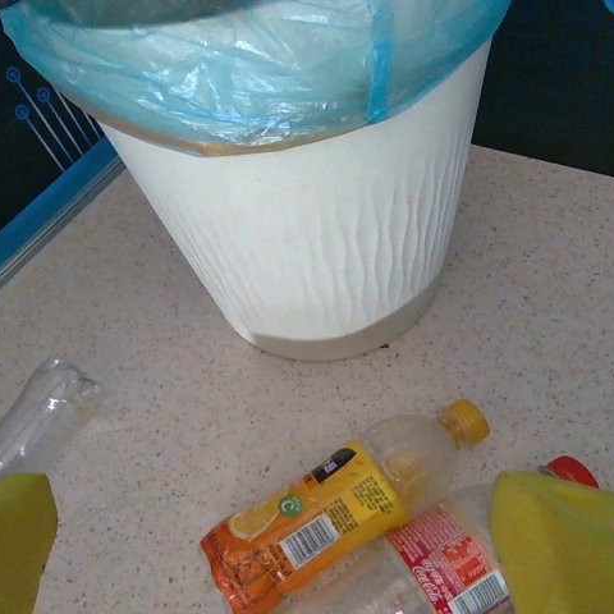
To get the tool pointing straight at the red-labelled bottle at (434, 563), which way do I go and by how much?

94 mm right and 176 mm down

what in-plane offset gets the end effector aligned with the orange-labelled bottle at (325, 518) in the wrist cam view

36 mm right and 178 mm down

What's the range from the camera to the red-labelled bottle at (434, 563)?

277 mm

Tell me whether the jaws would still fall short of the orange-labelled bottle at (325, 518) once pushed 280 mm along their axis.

No

